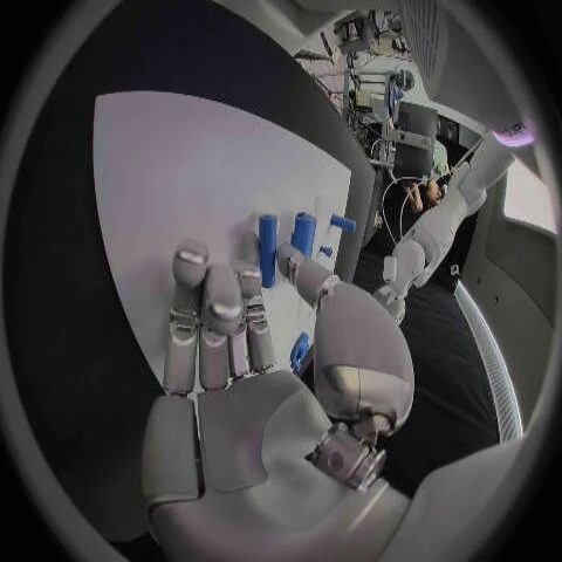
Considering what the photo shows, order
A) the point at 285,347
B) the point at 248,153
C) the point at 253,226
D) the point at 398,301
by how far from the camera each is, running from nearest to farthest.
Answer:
the point at 248,153, the point at 253,226, the point at 285,347, the point at 398,301

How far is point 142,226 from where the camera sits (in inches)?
2.71

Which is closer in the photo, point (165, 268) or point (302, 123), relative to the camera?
point (165, 268)

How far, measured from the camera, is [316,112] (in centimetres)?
15.3

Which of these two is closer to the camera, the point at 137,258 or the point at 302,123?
the point at 137,258

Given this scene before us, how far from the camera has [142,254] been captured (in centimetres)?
7.3

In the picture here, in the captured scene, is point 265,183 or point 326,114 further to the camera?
point 326,114

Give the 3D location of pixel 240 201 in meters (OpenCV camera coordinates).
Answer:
(-0.030, -0.050, 0.118)

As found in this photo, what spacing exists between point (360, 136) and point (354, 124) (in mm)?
100

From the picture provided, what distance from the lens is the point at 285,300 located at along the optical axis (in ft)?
0.726

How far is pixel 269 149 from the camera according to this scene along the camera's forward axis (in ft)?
0.401

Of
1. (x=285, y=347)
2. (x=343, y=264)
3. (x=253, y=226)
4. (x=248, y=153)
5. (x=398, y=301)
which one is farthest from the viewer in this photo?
(x=343, y=264)

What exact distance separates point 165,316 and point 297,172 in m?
0.170

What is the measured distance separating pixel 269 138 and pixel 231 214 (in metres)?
0.067

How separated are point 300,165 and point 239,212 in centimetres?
9.2

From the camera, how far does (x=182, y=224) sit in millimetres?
88

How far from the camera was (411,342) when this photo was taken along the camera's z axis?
948mm

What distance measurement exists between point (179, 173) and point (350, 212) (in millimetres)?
386

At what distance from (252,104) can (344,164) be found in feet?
0.748

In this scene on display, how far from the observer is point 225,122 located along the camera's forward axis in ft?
0.282

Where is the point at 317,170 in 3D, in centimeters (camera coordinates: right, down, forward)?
(5.4, -11.8, 18.8)

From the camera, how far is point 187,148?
0.075m

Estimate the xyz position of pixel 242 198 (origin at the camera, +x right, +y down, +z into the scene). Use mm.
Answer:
(-28, -53, 119)
